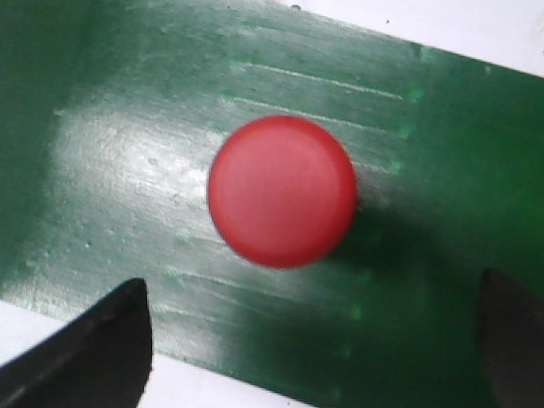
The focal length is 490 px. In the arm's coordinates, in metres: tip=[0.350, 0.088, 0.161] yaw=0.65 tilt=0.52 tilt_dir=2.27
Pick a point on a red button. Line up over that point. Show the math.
Red button: pixel (281, 182)
Where the gripper would land: (327, 290)
Error right in the image ≈ -0.009 m
Error up in the image ≈ 0.029 m
Image right, in the arm's axes = (cos(yaw), sin(yaw)) = (cos(0.65), sin(0.65)) = (0.796, 0.605)
Image up, in the arm's axes = (-sin(yaw), cos(yaw)) = (-0.605, 0.796)
Move = error right × image right + error up × image up = -0.009 × (0.796, 0.605) + 0.029 × (-0.605, 0.796) = (-0.025, 0.018) m
Goal = tip + move = (0.350, 0.088) + (-0.025, 0.018) = (0.325, 0.106) m
Distance to move = √((-0.025)² + 0.018²) = 0.031 m
Lined up already (within 0.02 m)? 0.031 ≥ 0.02, so no
